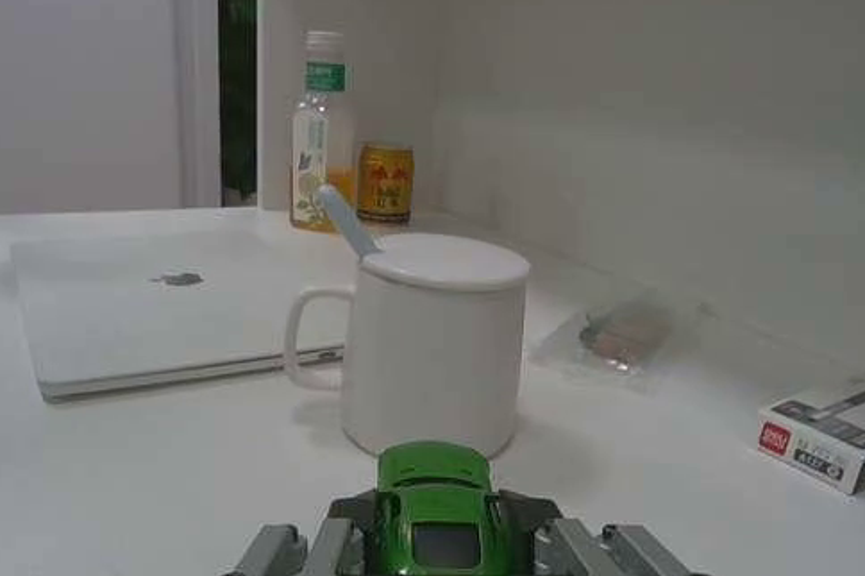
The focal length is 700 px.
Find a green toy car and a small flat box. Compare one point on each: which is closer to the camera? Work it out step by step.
Green toy car: at (433, 516), depth ≈ 18.6 cm
Small flat box: at (862, 428), depth ≈ 36.5 cm
Comparison: 18.6 < 36.5
Closer: green toy car
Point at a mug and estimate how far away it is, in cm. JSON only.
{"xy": [433, 344], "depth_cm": 31.7}
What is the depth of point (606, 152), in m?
0.683
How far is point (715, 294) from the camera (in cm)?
59.8
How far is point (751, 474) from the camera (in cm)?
35.9
